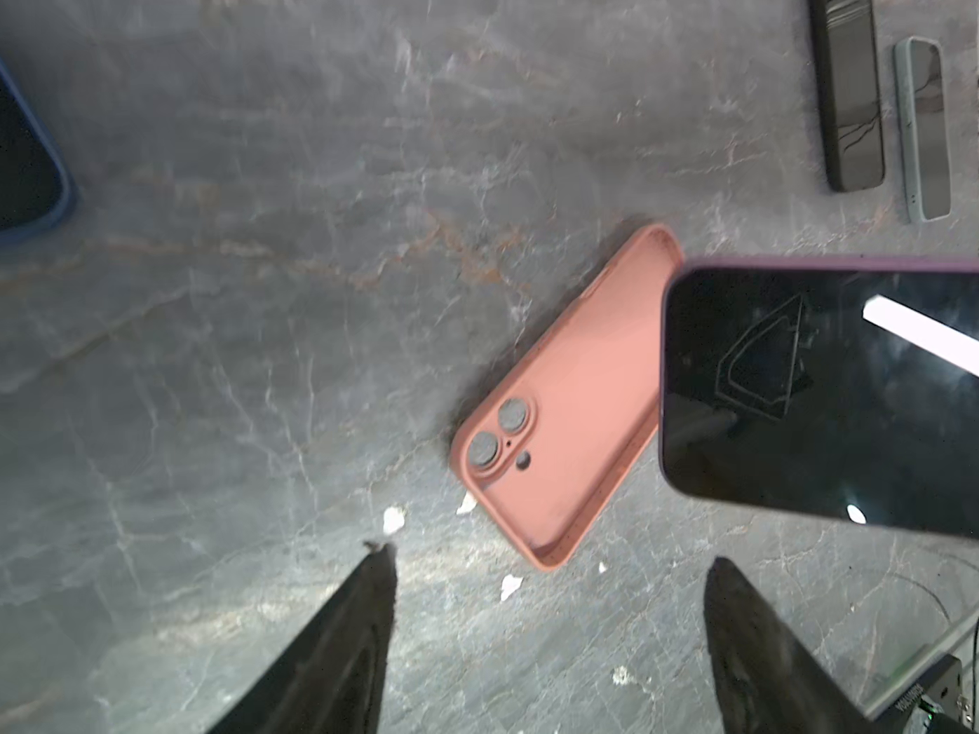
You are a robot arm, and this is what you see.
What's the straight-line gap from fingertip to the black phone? Distance is 38.2 cm.
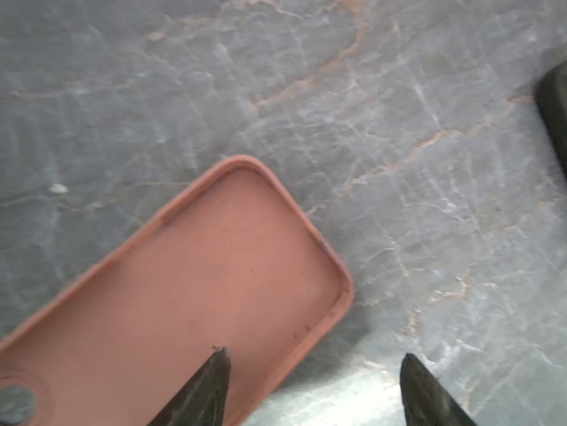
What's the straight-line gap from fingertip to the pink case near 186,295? Distance is 5.4 cm.
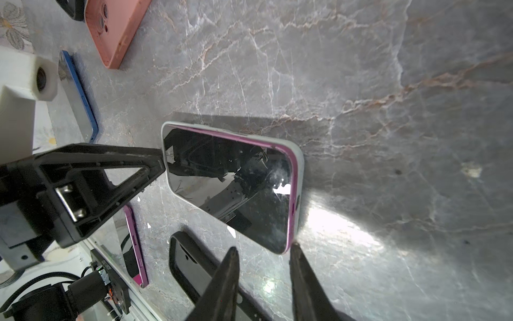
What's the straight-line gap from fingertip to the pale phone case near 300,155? Distance is 5.9 cm.
